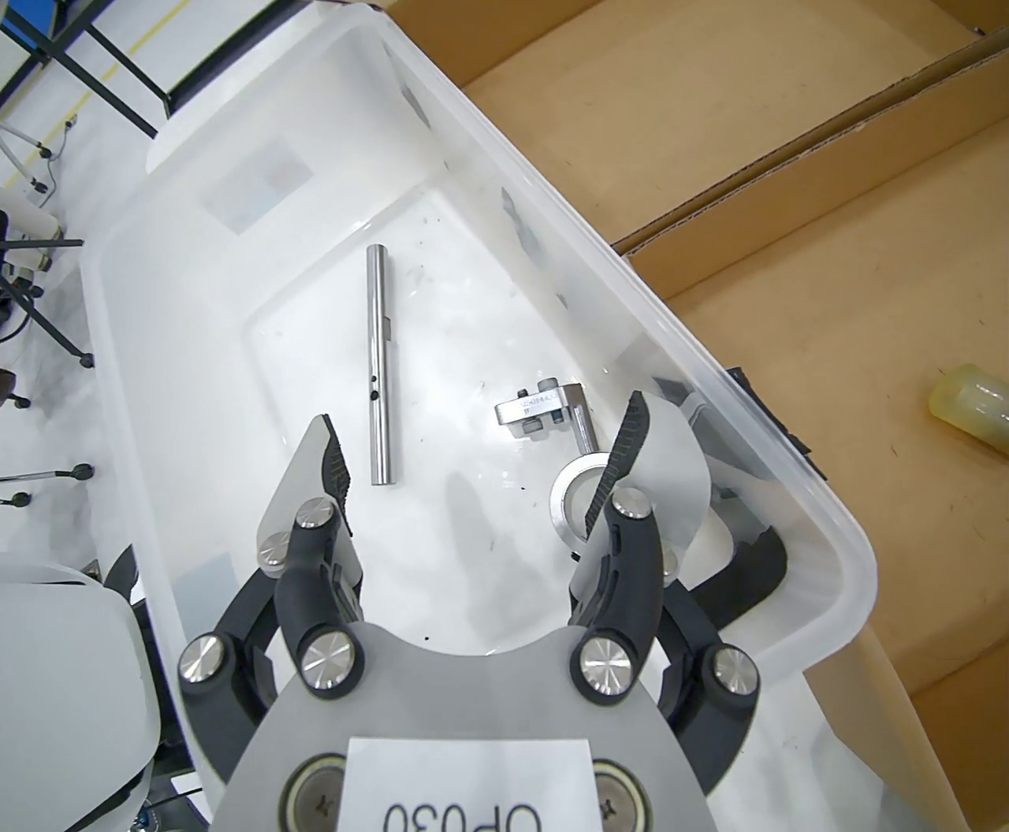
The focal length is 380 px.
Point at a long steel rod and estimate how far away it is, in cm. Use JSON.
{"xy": [381, 364], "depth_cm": 23.0}
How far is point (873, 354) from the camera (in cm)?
15.8
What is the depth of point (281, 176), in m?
0.22
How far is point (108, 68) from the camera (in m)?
1.96
